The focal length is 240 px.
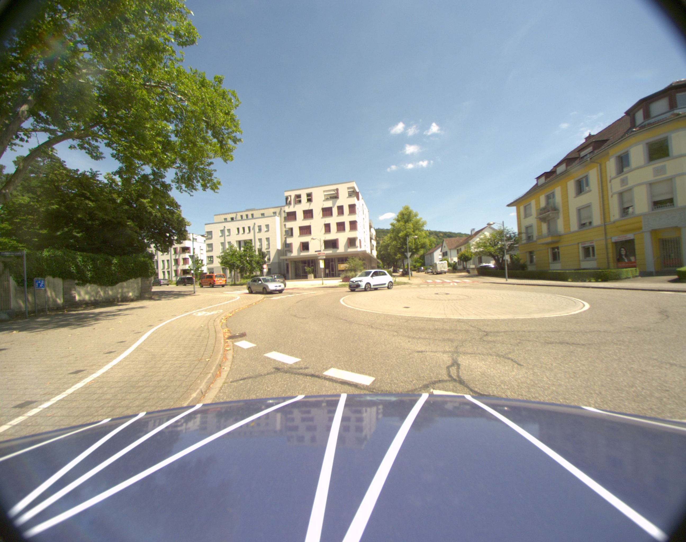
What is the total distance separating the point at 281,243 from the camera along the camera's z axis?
52.9 m

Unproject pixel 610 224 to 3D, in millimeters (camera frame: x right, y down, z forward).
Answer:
(23278, -4295, 21067)

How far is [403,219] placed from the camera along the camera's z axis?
44207 mm

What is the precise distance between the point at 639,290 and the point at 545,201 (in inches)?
839

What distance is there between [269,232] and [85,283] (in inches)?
1503

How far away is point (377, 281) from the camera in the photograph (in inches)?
687

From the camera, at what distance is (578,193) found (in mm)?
24563

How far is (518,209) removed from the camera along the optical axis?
35.1 m

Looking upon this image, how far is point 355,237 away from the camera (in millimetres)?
42861

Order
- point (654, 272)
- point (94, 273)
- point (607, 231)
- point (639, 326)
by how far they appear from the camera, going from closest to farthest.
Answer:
point (639, 326), point (94, 273), point (654, 272), point (607, 231)

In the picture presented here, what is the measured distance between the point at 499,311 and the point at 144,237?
1074 inches

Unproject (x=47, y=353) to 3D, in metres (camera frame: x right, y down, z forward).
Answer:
(-6.84, 1.85, 5.55)

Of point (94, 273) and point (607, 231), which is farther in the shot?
point (607, 231)

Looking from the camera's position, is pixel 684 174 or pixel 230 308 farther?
pixel 684 174

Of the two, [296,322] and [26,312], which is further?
[26,312]

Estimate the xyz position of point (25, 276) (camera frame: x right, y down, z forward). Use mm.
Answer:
(-16152, 154, 12185)

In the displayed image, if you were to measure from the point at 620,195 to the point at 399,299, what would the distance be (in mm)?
22545

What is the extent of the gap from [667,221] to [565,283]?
28.0ft

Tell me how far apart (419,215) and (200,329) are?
43.7m

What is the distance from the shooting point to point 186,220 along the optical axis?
25.1m

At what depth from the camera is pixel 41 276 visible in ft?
42.5

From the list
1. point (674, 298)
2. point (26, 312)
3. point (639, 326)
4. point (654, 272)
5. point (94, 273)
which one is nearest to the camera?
point (639, 326)

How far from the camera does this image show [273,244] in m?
51.8
